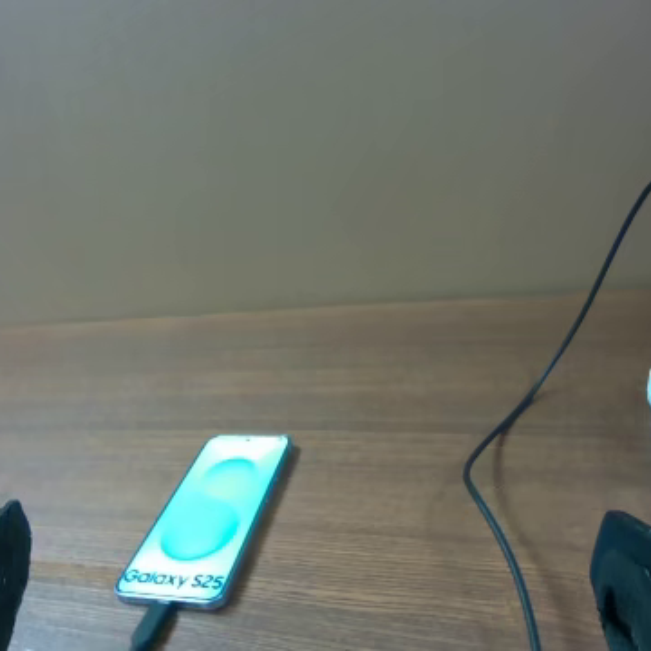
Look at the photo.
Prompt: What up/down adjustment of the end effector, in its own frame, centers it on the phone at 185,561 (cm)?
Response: down by 19.5

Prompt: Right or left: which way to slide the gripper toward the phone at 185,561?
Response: left

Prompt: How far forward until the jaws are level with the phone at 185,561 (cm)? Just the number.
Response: 17.9

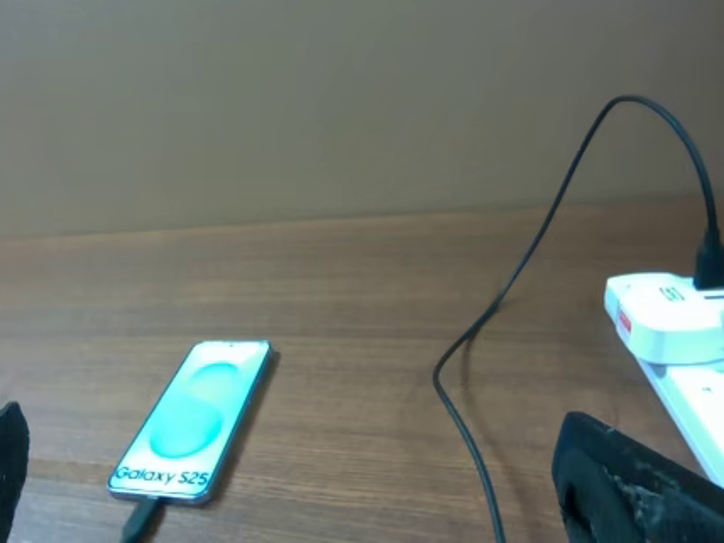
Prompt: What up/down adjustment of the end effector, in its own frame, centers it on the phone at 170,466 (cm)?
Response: down by 19.4

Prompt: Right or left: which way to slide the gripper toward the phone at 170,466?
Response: left

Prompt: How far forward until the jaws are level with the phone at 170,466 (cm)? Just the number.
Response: 17.3

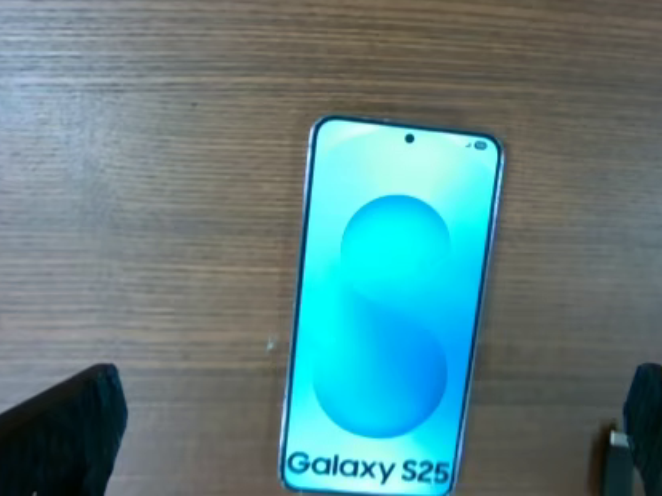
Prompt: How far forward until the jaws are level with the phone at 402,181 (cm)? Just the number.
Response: 10.3

